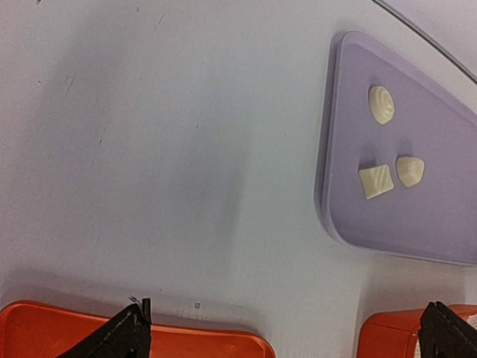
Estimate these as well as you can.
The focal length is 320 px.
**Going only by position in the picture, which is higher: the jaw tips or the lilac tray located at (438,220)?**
The lilac tray located at (438,220)

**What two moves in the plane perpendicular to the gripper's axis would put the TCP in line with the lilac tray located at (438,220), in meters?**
Right: 0.170 m; down: 0.107 m

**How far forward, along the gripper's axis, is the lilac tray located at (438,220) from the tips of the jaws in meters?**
0.204 m

